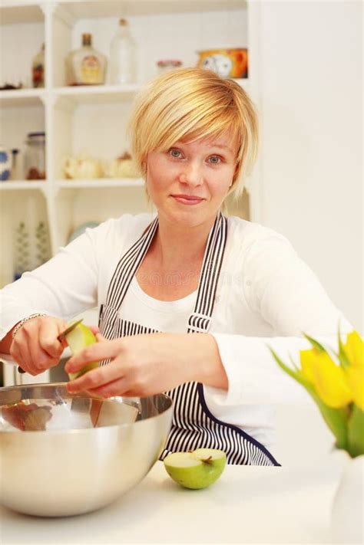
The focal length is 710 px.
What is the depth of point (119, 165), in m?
3.045
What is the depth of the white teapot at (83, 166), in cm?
307.2
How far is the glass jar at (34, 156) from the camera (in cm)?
315.4
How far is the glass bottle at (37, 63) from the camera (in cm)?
313.7
